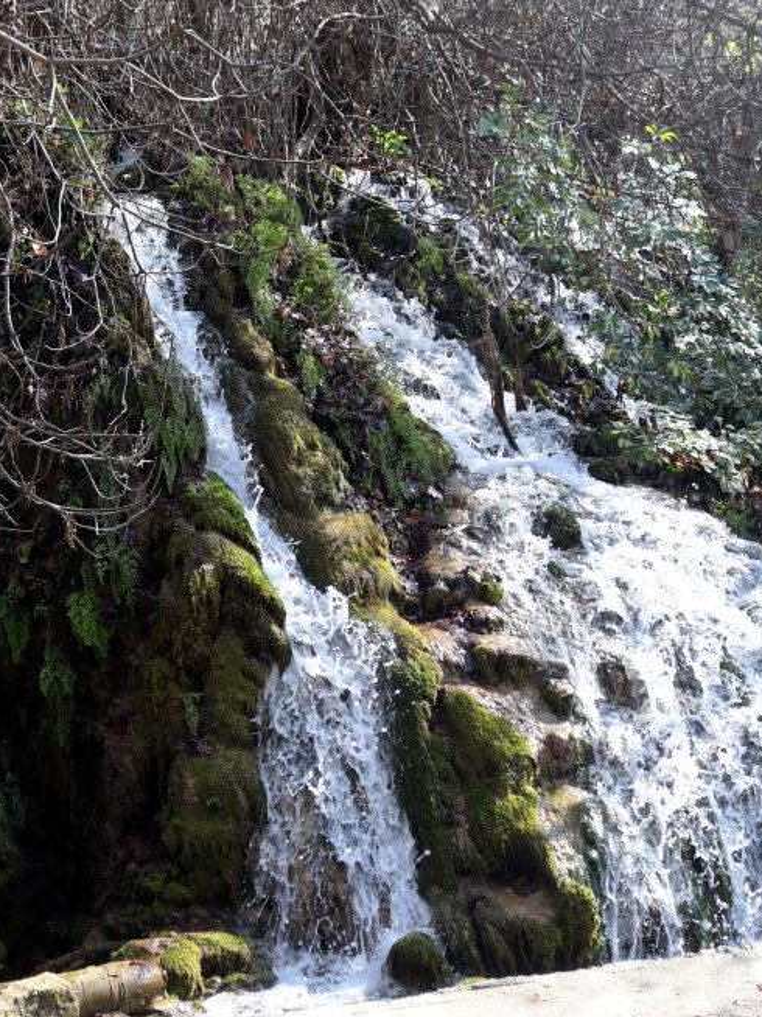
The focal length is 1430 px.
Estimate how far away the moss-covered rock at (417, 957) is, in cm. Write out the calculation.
Endpoints: (384, 965), (449, 965)
Real span: about 29.6 cm
Span in pixels = 449 - 384 = 65 px
Distance = focal length * real span / span in pixels = 1430 * 29.6 / 65 = 651.2 cm
